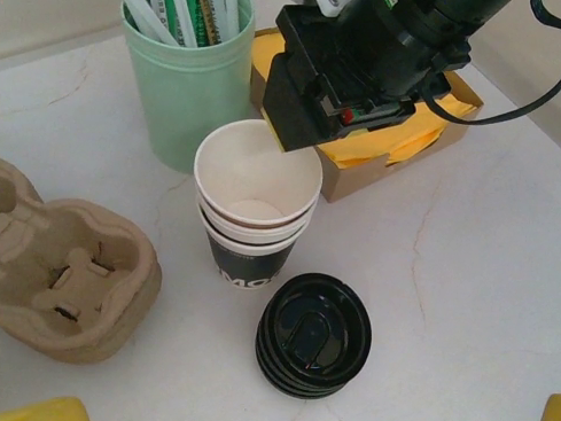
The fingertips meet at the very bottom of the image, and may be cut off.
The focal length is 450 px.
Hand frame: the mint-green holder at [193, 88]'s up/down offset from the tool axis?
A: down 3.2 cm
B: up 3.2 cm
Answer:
B
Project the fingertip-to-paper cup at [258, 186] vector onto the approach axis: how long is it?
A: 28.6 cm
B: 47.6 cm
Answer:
A
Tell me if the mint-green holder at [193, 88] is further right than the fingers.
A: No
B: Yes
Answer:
A
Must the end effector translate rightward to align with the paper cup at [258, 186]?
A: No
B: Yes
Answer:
A
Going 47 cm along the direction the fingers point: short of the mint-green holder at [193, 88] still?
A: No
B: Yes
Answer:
A
